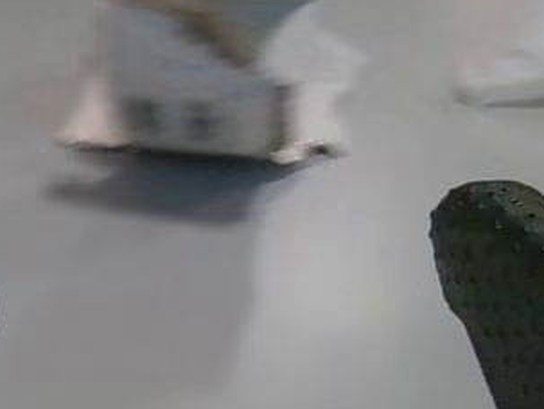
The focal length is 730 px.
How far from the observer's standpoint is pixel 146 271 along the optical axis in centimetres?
24.6

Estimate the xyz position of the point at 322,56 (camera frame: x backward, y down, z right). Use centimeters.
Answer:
(-36.2, -7.2, 2.3)

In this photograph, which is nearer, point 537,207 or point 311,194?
point 537,207

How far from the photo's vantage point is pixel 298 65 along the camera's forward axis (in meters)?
0.360

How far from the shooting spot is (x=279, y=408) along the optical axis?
201 mm

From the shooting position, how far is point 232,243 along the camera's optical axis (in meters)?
0.265

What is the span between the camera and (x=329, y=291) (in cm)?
24.8

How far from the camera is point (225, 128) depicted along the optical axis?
263mm

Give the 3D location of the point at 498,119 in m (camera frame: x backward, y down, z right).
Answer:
(-0.371, -0.041, 0.107)

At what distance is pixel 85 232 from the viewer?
26.0cm

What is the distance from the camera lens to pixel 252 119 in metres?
0.255

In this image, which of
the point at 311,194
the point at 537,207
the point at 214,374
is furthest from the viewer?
the point at 311,194

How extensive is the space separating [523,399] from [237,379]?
13.0 centimetres

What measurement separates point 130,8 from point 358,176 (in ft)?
0.408

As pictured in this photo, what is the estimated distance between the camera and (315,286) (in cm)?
24.9

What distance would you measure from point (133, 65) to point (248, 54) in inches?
1.53

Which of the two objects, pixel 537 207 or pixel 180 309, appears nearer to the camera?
pixel 537 207

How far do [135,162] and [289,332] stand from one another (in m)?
0.114

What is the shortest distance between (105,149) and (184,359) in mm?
127

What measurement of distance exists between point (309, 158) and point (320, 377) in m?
0.129

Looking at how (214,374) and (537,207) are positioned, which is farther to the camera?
(214,374)

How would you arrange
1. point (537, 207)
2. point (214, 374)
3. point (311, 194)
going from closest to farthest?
point (537, 207), point (214, 374), point (311, 194)

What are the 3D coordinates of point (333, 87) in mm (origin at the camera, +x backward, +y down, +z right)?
(-356, -56, 28)
